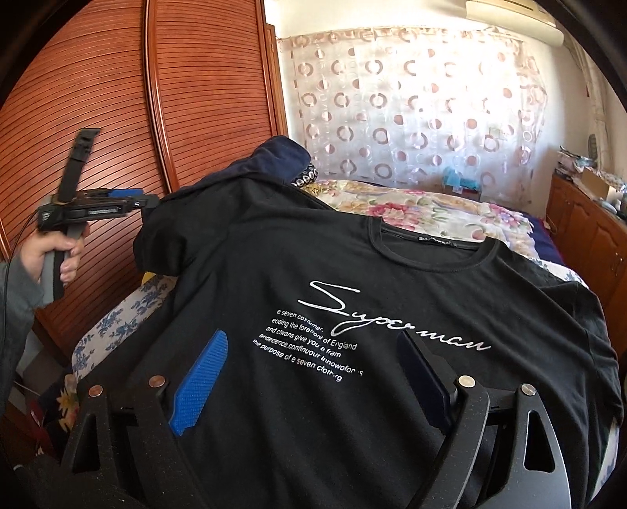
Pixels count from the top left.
Prompt: Compute the depth of the spot at pixel (252, 215) in camera coordinates. Say it as you would aloud.
Response: thirty-seven centimetres

Prompt: Find the distance between the spot at pixel (298, 309) and the camera. Say it as you would aloud.
Response: twenty-four centimetres

Prompt: what's the real distance the spot at pixel (252, 215) to the spot at pixel (502, 369)
Say it as you would aloud.
Response: thirty-seven centimetres

Prompt: I'd like the distance from the camera to the spot at pixel (147, 442). Say it as you would aloud.
Response: four centimetres

Prompt: Tell me how far into the scene the spot at pixel (243, 222) sits, measured from the camera. Say it as you would aloud.
Response: thirty-seven centimetres

Prompt: Please compute the straight-line distance between the spot at pixel (479, 103) and the spot at pixel (298, 309). Say it as you would aloud.
Response: one hundred ninety-one centimetres

Prompt: Tell me the depth offset from the spot at pixel (502, 369) to the spot at pixel (479, 103). Say it as you would aloud.
Response: ninety-six centimetres

